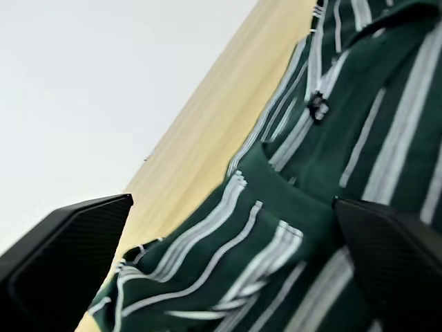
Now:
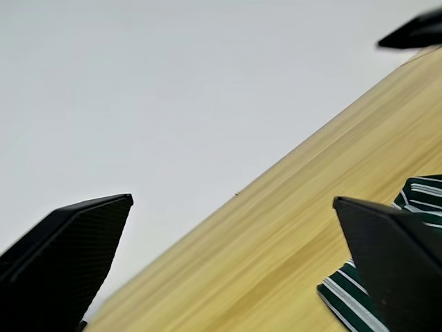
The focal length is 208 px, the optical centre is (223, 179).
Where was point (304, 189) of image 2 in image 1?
[196, 125]
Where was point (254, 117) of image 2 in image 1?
[129, 52]
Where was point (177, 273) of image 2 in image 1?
hidden
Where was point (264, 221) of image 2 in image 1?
[161, 174]
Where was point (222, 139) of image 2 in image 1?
[95, 89]
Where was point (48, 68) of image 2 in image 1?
out of view
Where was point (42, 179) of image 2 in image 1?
out of view
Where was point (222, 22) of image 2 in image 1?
out of view
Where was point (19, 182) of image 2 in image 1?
out of view
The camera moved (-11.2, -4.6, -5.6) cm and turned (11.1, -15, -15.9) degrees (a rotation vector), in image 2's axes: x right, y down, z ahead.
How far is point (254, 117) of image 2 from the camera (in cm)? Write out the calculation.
Match in image 1: (129, 52)
Lens distortion: small
Corrected for the turn = (129, 52) rotated by (-11.1, 15, 15.9) degrees = (221, 97)
Disparity in x = 221 − 254 = -33 px
Pixels from centre = 221 − 223 = -2 px
Depth = (focal length × move right − pixels from centre × move ahead) ÷ disparity = (208 × (-11.2) − (-2) × (-5.6)) ÷ (-33) = (-2329.6 − 11.2) ÷ (-33) = -2340.8 ÷ (-33) = 70.9 cm
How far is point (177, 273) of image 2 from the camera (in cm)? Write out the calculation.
Match in image 1: hidden, so can't triangulate
Depth by eye ≈ 54.5 cm
